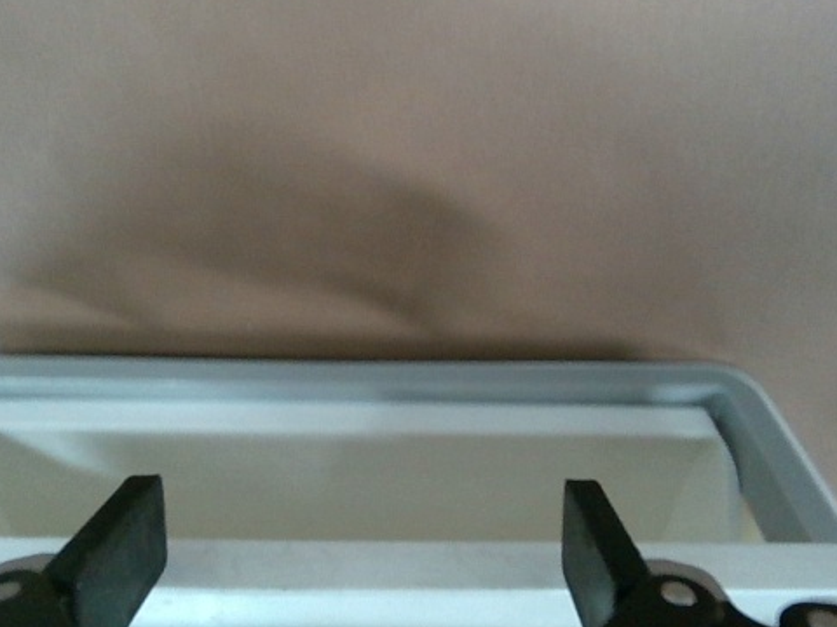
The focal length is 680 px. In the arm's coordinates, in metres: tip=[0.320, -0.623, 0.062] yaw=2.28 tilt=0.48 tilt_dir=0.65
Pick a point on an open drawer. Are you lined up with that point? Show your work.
Open drawer: pixel (349, 378)
Going straight down, the gripper lands at: (364, 516)
Error right in the image ≈ -0.010 m
Error up in the image ≈ -0.010 m (as if seen from straight overhead; perspective puts the point's pixel above the landing spot)
Image right, in the arm's axes = (cos(yaw), sin(yaw)) = (cos(2.28), sin(2.28)) = (-0.651, 0.759)
Image up, in the arm's axes = (-sin(yaw), cos(yaw)) = (-0.759, -0.651)
Move = error right × image right + error up × image up = -0.010 × (-0.651, 0.759) + (-0.010) × (-0.759, -0.651) = (0.014, -0.001) m
New position = tip + move = (0.320, -0.623) + (0.014, -0.001) = (0.334, -0.624) m
Distance to move = √(0.014² + (-0.001)²) = 0.014 m
Lined up (within 0.02 m)? 0.014 < 0.02, so yes
